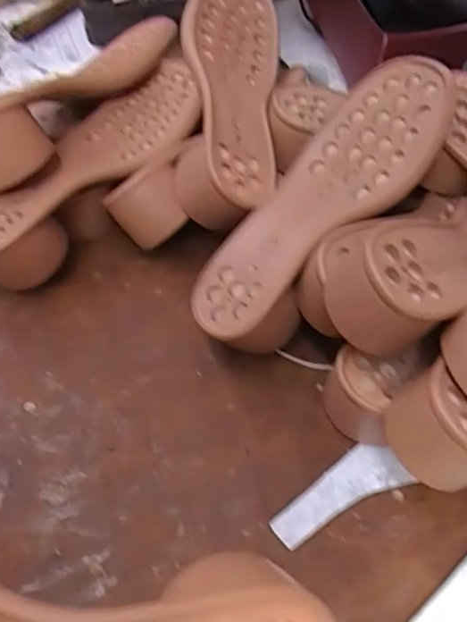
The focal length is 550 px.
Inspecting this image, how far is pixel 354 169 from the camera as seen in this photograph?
408 millimetres

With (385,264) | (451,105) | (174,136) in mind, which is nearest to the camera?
(385,264)

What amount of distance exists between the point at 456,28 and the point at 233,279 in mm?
352

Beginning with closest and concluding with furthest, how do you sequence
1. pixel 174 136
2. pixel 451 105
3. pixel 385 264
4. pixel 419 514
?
pixel 385 264, pixel 419 514, pixel 451 105, pixel 174 136

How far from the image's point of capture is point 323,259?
13.94 inches

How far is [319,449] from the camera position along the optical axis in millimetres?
377

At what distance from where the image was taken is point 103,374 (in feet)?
1.348

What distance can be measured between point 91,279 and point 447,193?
0.296 m

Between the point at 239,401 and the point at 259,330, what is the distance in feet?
0.175

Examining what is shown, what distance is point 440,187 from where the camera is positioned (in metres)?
0.426

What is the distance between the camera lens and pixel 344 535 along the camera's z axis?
33.9 centimetres

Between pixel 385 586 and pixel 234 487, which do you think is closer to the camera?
pixel 385 586

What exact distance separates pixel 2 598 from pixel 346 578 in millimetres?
208

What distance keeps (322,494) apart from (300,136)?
0.274 meters

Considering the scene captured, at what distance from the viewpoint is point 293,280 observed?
378 millimetres

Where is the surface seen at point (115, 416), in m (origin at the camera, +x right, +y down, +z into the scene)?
(-0.081, 0.074, 0.391)

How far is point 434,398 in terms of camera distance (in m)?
0.294

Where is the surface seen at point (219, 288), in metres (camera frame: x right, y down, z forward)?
(-0.009, -0.015, 0.398)

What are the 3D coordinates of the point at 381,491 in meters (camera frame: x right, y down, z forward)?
(0.099, 0.120, 0.355)

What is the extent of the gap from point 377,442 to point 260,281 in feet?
0.454

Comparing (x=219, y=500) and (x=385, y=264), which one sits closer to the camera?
(x=385, y=264)

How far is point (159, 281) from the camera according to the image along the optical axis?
1.527 feet

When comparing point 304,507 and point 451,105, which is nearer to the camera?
point 304,507
